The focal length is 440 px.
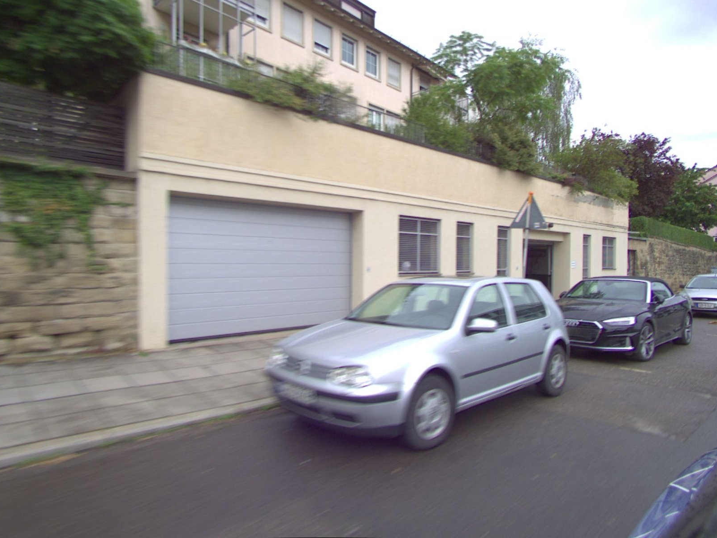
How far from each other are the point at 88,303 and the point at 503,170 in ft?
38.9

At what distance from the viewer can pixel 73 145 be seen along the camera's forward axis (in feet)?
21.0

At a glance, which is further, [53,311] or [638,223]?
[638,223]

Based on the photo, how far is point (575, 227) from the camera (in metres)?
17.6

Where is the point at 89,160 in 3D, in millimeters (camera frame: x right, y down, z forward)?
(-4147, -1614, 6571)

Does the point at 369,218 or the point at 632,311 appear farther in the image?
the point at 369,218

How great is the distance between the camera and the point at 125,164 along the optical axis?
693 cm

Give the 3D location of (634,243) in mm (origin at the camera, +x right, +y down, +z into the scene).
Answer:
(13655, -1247, 23144)

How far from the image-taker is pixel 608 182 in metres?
19.9

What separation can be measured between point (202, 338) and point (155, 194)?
253 centimetres

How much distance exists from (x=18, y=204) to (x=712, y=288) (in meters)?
20.0

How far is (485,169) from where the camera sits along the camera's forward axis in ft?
43.3

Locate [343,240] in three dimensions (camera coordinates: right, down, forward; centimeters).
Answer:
(-34, -60, 1000)

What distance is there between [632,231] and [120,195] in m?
22.8

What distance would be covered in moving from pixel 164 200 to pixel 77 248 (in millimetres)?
1411

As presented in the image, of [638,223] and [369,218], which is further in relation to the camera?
[638,223]

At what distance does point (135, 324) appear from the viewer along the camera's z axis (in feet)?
21.4

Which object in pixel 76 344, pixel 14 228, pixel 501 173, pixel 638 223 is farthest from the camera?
pixel 638 223

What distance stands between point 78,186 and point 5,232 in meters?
1.07

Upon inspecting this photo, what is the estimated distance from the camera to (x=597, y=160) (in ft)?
60.6

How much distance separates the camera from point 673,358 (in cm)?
804

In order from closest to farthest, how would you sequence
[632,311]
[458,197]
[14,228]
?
1. [14,228]
2. [632,311]
3. [458,197]

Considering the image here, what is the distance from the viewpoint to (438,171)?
458 inches
